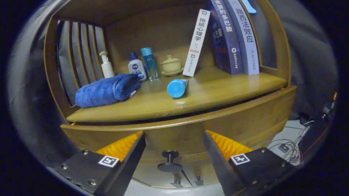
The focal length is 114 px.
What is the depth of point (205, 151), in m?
0.14
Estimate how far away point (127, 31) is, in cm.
42.0
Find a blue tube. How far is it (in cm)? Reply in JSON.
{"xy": [177, 87], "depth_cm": 18.7}
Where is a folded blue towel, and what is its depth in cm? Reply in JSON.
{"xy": [107, 91], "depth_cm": 22.1}
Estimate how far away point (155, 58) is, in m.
0.47
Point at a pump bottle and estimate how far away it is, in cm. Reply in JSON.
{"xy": [107, 64], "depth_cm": 38.6}
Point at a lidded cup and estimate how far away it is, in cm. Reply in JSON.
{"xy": [171, 64], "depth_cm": 38.2}
